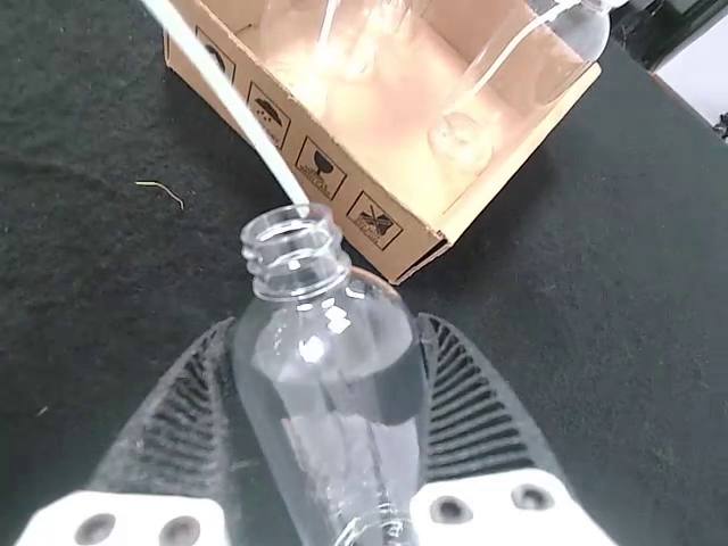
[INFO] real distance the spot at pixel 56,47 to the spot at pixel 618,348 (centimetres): 30.4
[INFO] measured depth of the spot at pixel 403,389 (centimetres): 12.7
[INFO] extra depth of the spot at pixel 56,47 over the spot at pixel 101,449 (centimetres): 5.1
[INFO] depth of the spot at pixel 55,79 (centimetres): 22.4
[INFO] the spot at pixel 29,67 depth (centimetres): 22.3
